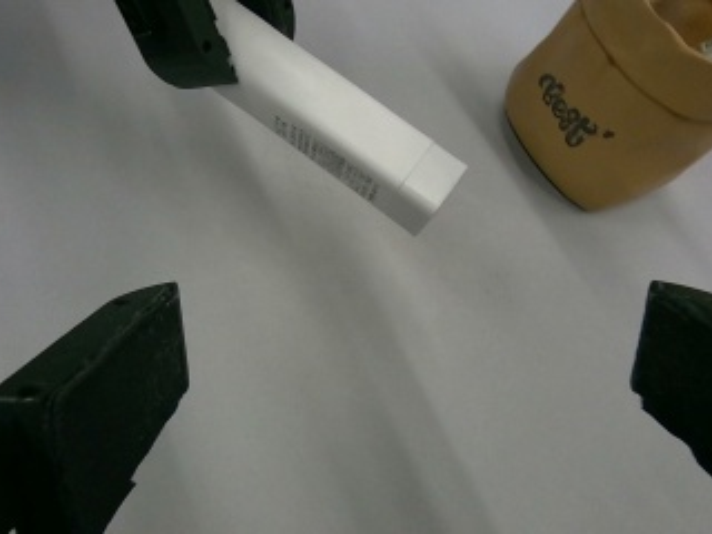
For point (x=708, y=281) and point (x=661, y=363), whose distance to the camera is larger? point (x=708, y=281)
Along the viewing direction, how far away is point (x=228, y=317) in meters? 0.162
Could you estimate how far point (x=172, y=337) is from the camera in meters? 0.080
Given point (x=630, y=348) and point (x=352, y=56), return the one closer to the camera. point (x=630, y=348)
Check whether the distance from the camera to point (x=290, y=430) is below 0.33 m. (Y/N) Y
